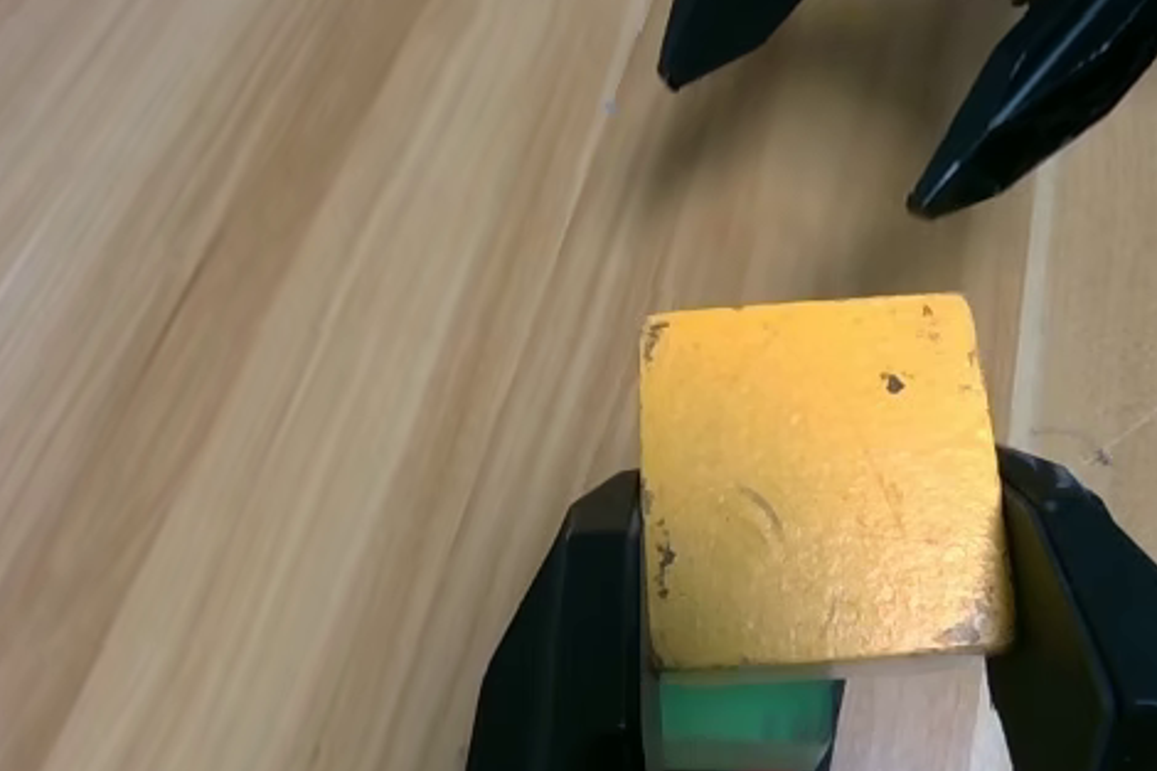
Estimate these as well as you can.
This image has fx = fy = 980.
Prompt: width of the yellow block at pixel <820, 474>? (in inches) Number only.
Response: 1.6

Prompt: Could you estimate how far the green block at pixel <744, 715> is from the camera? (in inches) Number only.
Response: 6.1

